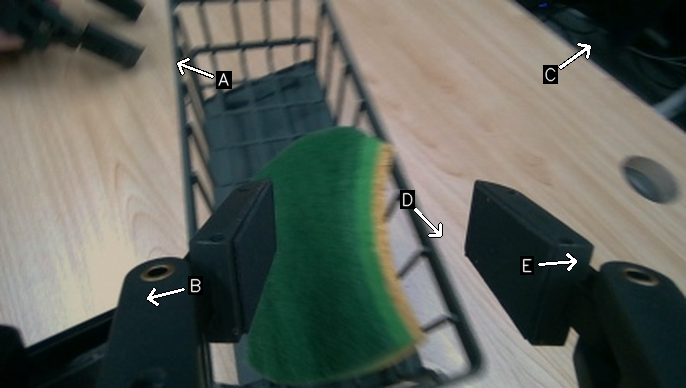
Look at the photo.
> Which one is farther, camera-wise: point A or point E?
Point A.
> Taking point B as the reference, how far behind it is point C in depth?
~1446 mm.
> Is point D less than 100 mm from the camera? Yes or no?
No.
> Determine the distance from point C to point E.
~1881 mm.
